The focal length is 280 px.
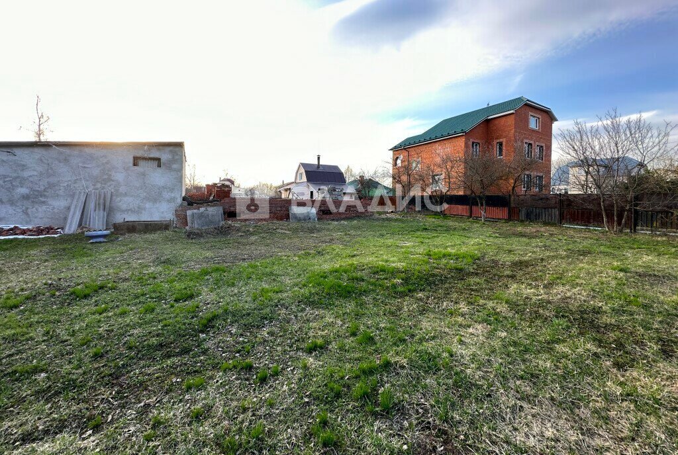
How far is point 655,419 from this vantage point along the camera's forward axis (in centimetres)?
172

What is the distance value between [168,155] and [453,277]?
10.7 m

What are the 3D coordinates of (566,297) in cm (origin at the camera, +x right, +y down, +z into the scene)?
(280, 87, 346)

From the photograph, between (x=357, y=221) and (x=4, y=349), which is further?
(x=357, y=221)

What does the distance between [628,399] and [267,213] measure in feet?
36.7

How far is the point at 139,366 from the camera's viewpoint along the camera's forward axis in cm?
232

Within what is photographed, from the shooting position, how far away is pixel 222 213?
9.82 metres

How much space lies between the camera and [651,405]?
5.97ft

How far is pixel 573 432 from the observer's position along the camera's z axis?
1.65 m

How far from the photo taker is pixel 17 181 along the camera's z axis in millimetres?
9109

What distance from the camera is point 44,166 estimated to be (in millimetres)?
9312

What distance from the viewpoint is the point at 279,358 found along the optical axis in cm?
241

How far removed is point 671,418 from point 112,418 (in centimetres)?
349

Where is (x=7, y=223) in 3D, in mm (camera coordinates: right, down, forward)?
(-10565, -116, 8969)

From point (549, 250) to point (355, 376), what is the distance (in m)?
6.01

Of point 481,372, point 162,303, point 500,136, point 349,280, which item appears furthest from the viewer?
point 500,136

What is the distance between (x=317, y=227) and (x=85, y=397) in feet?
27.1

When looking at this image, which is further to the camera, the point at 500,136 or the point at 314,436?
the point at 500,136

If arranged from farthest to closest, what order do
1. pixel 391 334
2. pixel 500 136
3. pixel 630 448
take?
pixel 500 136 > pixel 391 334 > pixel 630 448

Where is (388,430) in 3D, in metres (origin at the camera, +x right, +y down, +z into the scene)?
(0.30, 1.23, 1.70)

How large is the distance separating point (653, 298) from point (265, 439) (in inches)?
179

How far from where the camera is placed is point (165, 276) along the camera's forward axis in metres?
4.41

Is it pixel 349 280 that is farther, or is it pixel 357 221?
pixel 357 221
